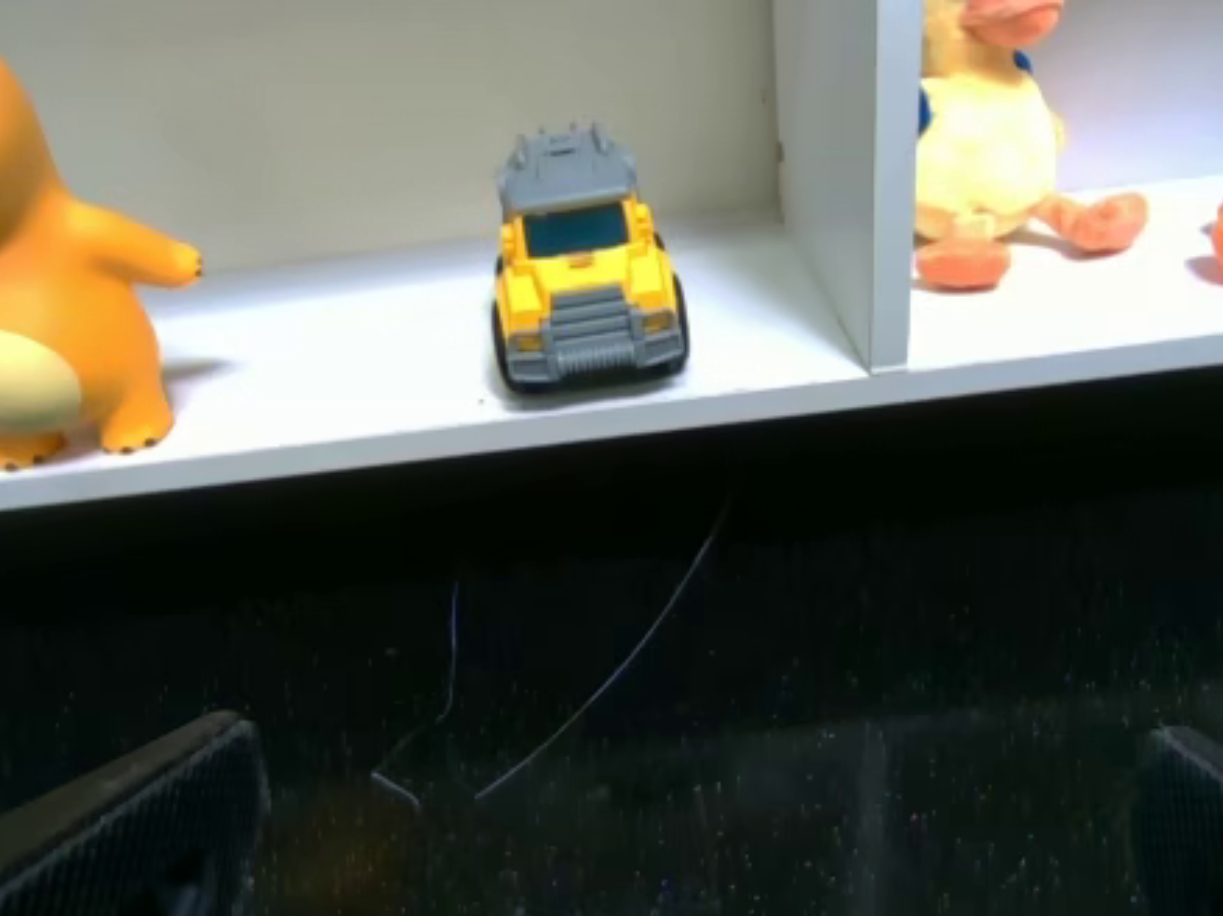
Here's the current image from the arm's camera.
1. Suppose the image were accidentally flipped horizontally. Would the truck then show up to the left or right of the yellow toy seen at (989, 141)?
right
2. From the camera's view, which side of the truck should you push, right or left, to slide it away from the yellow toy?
right
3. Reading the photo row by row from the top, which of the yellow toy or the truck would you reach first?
the yellow toy
